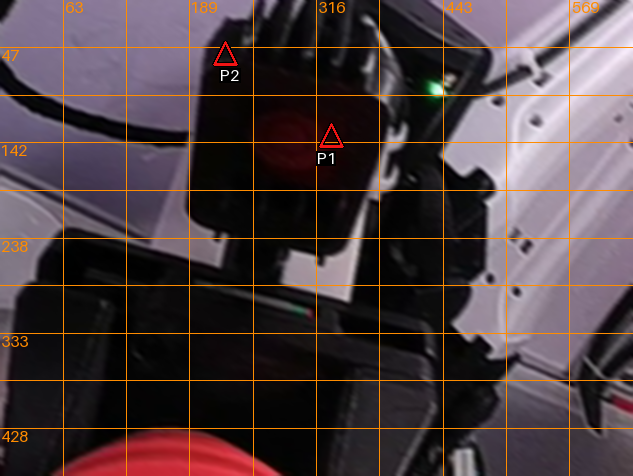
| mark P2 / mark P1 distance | 0.024 m. |
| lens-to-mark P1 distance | 0.151 m. |
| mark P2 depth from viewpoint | 0.142 m. |
